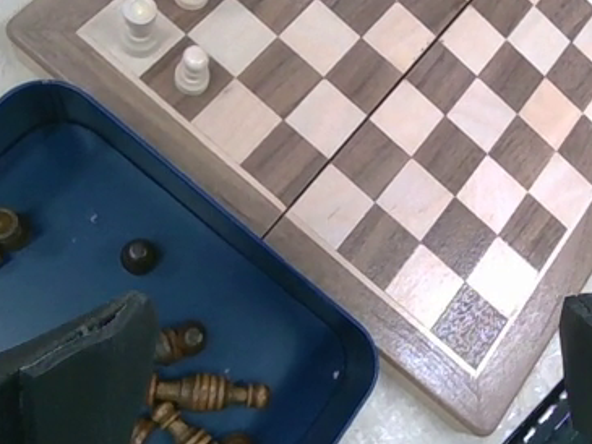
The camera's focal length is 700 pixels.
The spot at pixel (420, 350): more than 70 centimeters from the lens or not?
No.
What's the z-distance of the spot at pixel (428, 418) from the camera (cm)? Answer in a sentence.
Its depth is about 34.6 centimeters.
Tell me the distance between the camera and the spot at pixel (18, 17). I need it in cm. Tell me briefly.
Maybe 31.7 centimeters.
